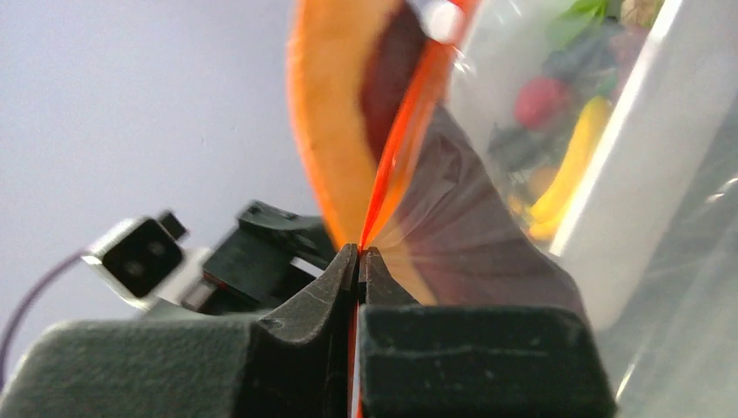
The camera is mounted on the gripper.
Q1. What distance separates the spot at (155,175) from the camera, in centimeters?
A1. 59.5 cm

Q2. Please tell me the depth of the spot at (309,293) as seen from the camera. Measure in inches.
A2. 3.7 in

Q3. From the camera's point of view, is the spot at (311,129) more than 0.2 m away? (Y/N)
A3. N

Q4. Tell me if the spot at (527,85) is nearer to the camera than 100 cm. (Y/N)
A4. Y

